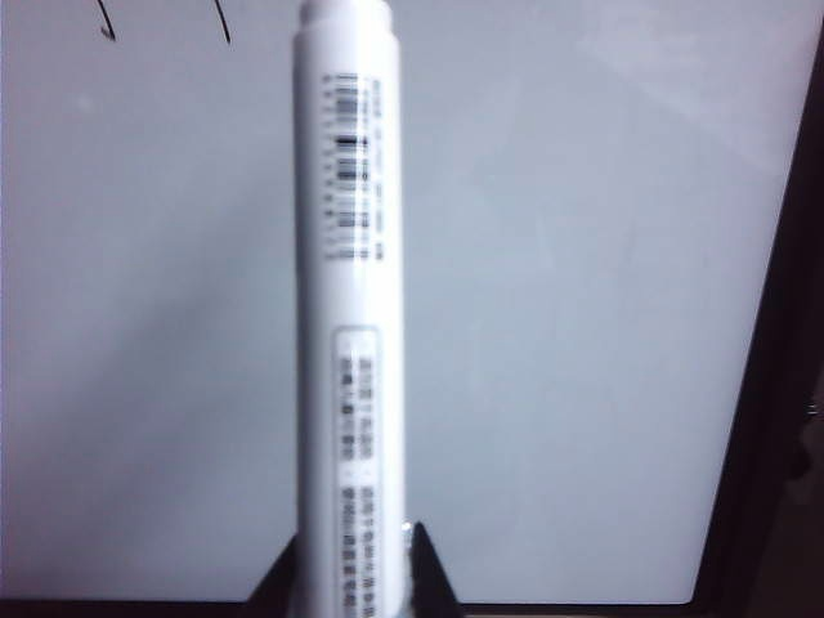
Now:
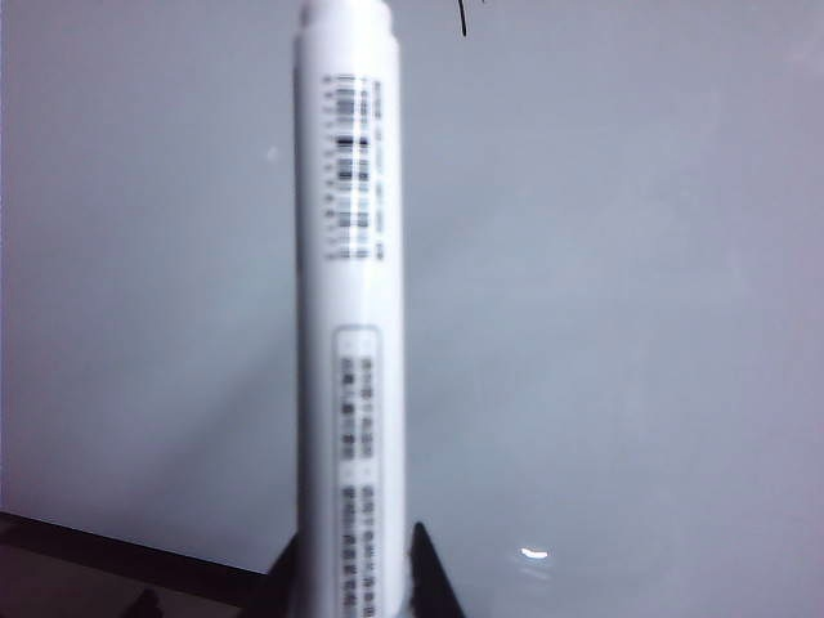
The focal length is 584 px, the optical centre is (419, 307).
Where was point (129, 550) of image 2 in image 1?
out of view
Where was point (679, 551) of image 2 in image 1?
[498, 501]
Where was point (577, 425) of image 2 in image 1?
hidden
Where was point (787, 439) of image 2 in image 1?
[567, 390]
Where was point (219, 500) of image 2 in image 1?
[47, 534]
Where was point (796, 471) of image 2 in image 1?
[578, 416]
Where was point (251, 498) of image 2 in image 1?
[83, 527]
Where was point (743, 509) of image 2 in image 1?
[543, 454]
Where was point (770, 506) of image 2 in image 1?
[563, 449]
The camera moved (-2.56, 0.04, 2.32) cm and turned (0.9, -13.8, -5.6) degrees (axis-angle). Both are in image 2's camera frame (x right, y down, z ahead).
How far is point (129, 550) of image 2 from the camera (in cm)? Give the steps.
Same point in image 1: out of view, so can't triangulate
Estimated depth ≈ 64.5 cm
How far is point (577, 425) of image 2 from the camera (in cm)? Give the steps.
Same point in image 1: hidden, so can't triangulate
Estimated depth ≈ 37.8 cm
